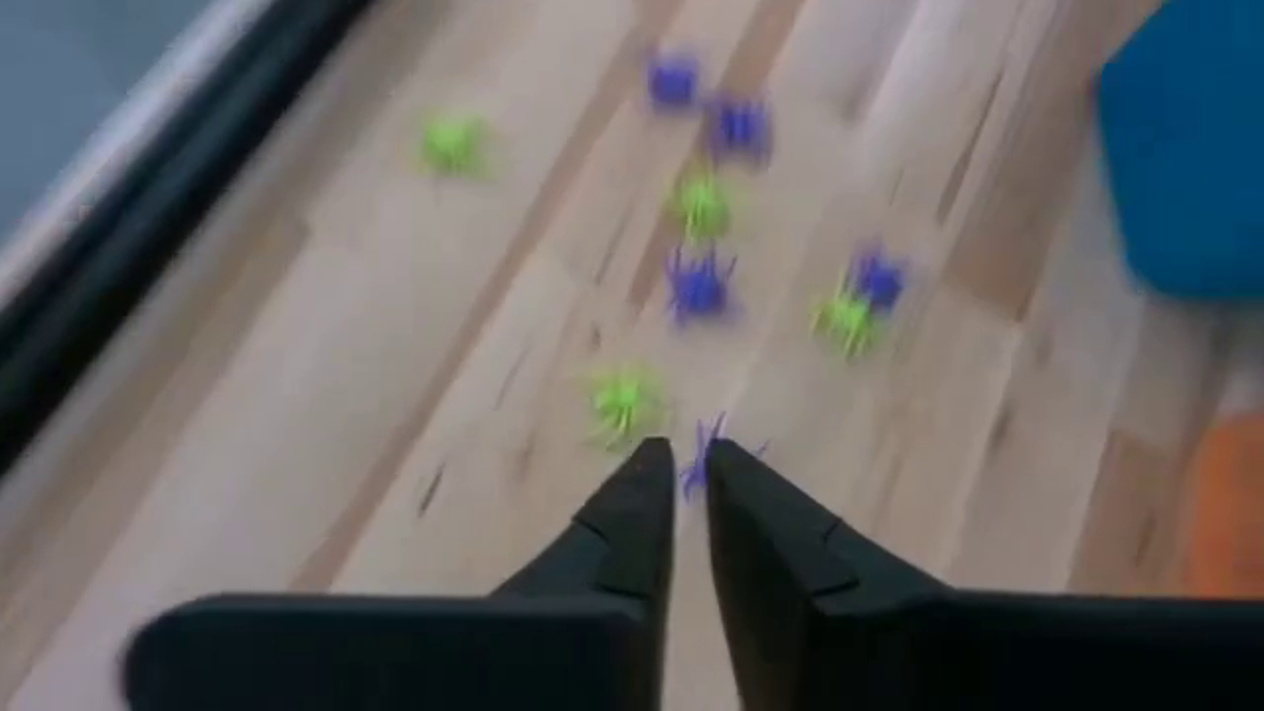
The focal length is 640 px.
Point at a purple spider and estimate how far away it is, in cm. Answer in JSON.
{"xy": [696, 277], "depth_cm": 23.0}
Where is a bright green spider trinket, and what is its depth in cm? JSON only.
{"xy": [455, 135], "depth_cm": 22.7}
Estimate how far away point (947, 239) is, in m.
0.250
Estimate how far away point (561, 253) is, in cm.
22.4
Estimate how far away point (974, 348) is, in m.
0.241
